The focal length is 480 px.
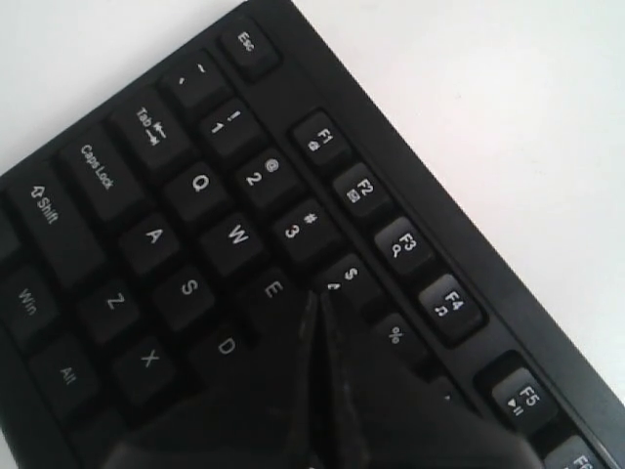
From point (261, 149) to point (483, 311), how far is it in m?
0.076

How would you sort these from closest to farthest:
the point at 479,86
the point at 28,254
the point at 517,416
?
the point at 517,416, the point at 28,254, the point at 479,86

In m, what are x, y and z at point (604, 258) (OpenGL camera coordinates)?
(0.090, -0.013, -0.150)

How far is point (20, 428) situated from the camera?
138 millimetres

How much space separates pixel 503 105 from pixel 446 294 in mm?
72

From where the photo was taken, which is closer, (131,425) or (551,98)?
(131,425)

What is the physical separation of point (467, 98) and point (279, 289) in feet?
0.298

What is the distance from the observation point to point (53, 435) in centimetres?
13.5

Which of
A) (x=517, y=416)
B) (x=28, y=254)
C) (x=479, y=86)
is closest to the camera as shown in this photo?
(x=517, y=416)

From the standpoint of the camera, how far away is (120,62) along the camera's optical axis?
0.171 metres

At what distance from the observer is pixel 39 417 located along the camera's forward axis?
0.136 metres

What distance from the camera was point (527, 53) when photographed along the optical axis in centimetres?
16.4

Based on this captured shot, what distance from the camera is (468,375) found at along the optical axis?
12.5 cm

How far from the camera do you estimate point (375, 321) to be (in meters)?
0.128

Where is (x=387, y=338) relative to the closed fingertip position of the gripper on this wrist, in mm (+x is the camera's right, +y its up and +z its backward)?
(18, 1, -6)

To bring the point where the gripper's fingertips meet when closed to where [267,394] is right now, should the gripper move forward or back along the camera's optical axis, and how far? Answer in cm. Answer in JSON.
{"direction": "back", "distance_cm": 5.1}

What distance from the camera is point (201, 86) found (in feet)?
0.477

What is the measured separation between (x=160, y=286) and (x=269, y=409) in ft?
0.263

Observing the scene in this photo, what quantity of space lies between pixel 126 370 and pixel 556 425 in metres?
0.111

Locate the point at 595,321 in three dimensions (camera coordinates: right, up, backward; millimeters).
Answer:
(85, -32, -146)

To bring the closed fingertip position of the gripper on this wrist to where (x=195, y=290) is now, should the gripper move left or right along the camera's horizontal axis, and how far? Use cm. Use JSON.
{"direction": "left", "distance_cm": 3.4}

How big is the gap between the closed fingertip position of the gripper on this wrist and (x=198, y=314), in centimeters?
3.5

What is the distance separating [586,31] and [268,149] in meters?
0.116

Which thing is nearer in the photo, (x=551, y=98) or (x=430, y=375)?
(x=430, y=375)

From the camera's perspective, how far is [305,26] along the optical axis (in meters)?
0.150

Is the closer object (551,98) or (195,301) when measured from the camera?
(195,301)

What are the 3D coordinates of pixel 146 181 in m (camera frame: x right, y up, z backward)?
(-0.049, 0.010, -0.142)
